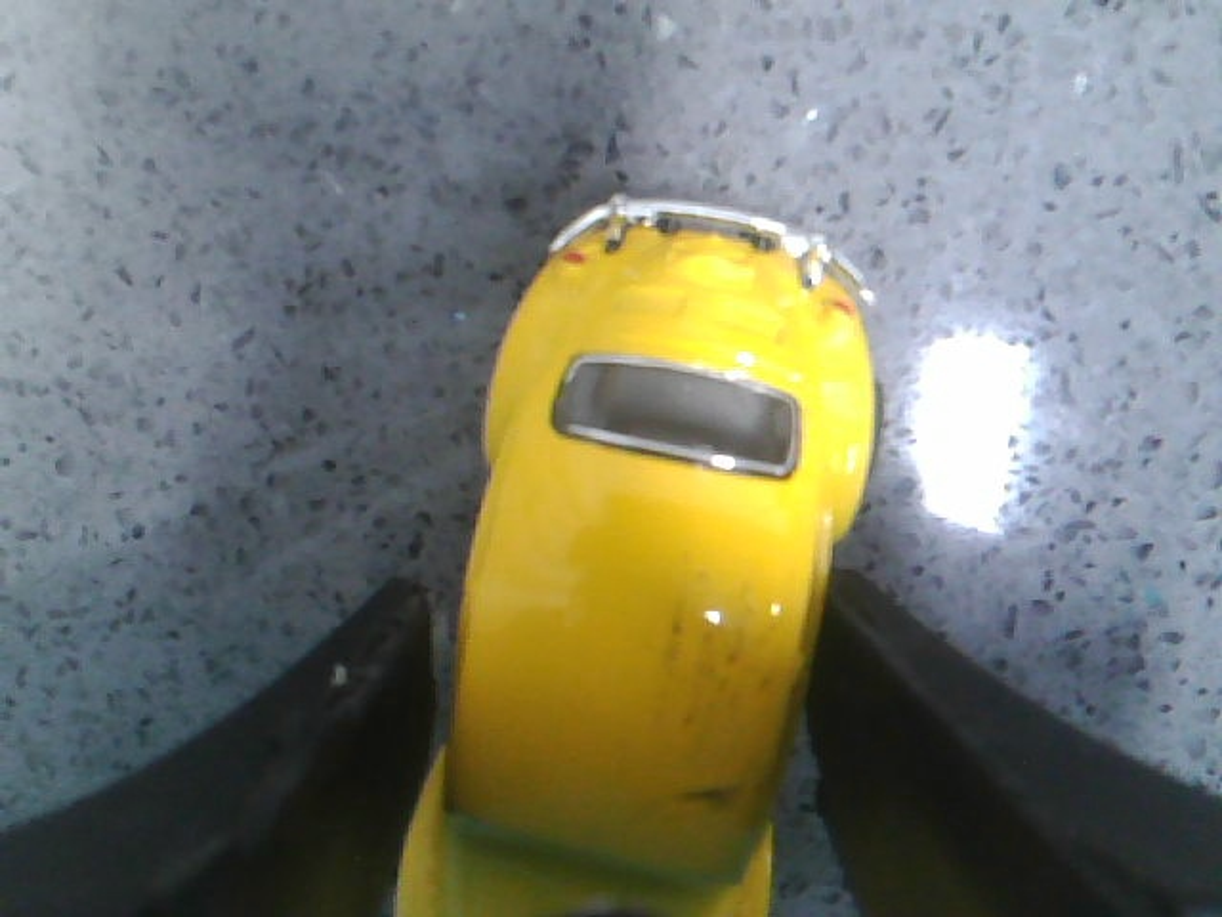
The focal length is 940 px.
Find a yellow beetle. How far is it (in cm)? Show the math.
Pixel: (680, 428)
Opposite edges: (475, 546), (820, 610)
Span in pixels = √((820 - 475)² + (610 - 546)²) = 351 px
True span ≈ 3.7 cm
Distance from the camera = focal length × true span / span in pixels = 940 × 3.7 / 351 = 9.9 cm
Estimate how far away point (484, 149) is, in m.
0.125
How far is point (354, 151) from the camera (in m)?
0.127
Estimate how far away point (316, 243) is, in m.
0.129
